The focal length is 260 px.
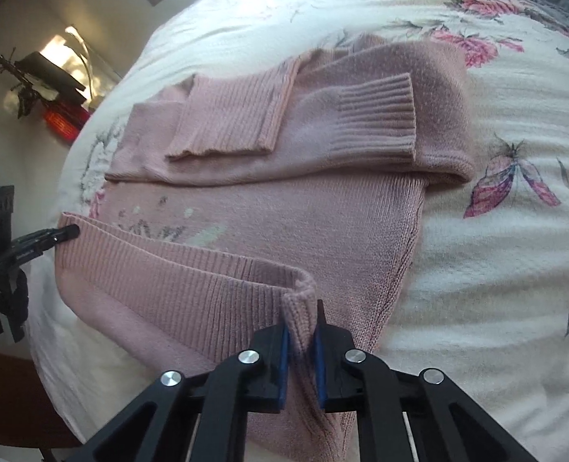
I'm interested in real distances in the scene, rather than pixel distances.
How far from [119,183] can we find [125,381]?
0.934ft

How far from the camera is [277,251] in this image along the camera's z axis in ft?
0.705

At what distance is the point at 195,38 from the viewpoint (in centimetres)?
47.4

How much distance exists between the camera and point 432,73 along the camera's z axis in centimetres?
16.3

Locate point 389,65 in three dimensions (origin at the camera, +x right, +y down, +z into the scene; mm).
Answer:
(98, -162, 191)

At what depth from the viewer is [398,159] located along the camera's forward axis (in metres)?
0.176

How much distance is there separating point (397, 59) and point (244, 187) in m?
0.201

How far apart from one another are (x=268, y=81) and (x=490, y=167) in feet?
0.844

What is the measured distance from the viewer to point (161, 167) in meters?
0.299

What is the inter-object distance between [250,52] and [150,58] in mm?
438

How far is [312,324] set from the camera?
3.92 inches

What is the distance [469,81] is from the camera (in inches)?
6.59

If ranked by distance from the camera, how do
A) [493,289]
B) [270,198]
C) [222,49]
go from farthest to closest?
[222,49]
[270,198]
[493,289]

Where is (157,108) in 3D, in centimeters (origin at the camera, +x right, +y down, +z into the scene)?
(-20.1, -19.1, 32.8)

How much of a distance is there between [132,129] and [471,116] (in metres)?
0.458

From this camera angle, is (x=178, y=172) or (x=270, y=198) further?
(x=178, y=172)

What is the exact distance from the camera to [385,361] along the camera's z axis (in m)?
0.150

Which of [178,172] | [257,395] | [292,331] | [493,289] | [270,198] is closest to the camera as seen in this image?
[257,395]

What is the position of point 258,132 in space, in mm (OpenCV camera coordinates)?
(-28, -103, 251)

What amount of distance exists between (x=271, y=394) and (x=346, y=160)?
18.3 cm

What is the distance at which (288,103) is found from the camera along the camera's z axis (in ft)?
0.836

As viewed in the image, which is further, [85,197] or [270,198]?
[85,197]

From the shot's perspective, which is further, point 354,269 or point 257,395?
point 354,269
